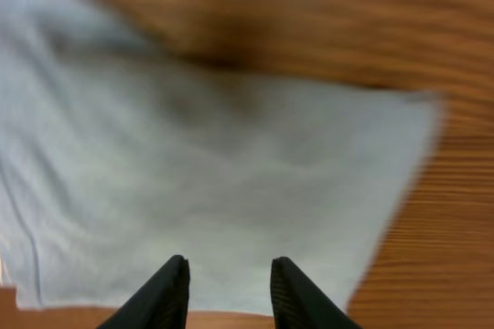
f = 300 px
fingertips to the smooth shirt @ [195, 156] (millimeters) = 77
